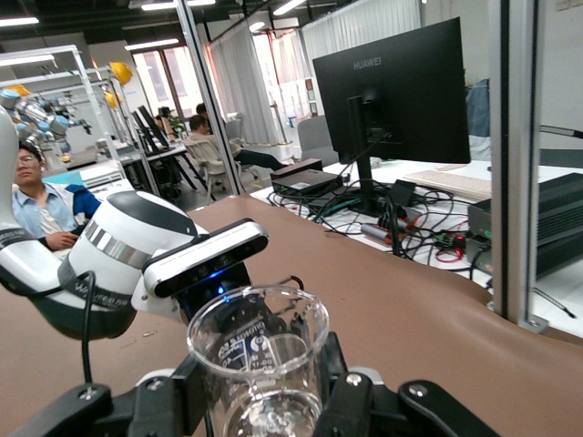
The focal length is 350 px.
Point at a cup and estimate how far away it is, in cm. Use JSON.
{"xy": [256, 339], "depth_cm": 15.8}
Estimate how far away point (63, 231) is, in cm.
181.2
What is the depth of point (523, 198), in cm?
42.7
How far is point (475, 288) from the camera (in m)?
0.58
